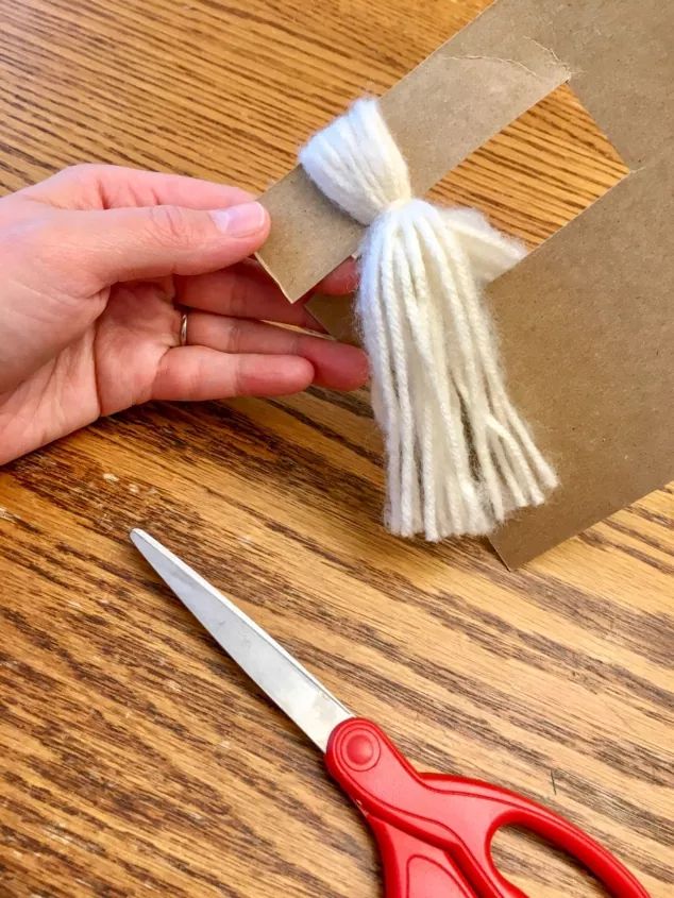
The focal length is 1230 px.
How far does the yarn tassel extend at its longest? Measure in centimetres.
12.2 centimetres
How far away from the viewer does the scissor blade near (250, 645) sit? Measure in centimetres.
34.3 centimetres
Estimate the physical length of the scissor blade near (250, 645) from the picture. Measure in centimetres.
7.8 centimetres
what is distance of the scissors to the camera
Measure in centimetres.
33.1 centimetres
